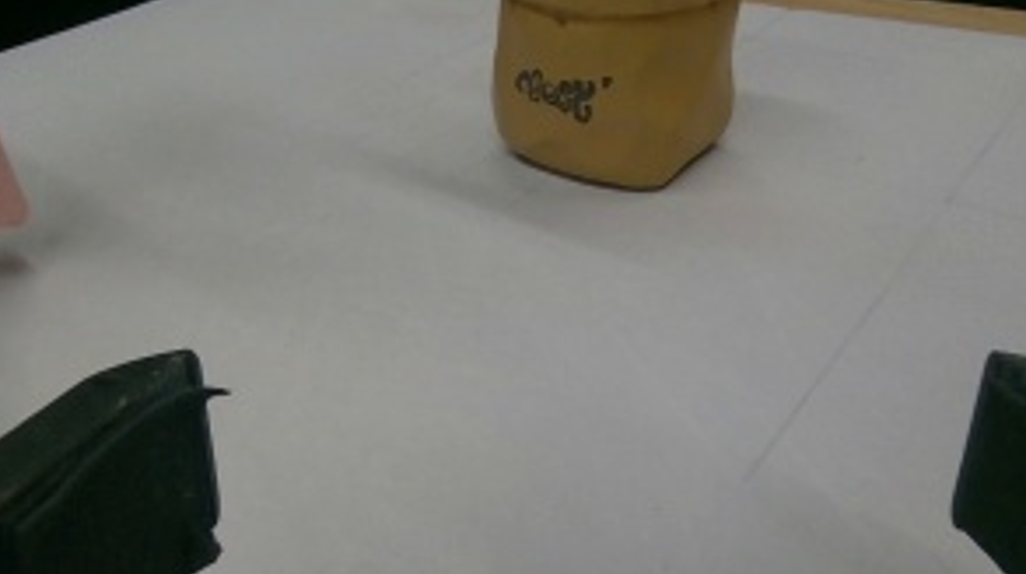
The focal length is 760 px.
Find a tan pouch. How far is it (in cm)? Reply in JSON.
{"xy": [618, 54], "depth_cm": 22.9}
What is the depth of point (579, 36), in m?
0.23
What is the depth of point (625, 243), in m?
0.24
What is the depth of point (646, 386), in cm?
18.7
